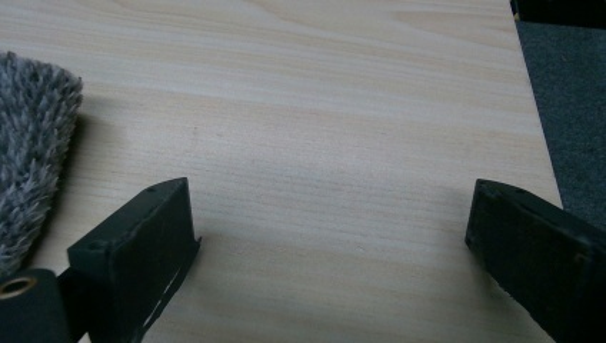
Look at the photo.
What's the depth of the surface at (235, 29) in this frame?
0.148 m

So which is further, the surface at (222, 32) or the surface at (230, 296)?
the surface at (222, 32)

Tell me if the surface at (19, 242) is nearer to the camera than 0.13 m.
yes

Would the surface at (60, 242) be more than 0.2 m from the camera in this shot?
no

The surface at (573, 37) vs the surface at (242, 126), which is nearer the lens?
the surface at (242, 126)

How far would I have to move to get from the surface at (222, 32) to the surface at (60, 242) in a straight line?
0.109 m

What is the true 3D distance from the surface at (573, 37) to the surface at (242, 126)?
1.314 m

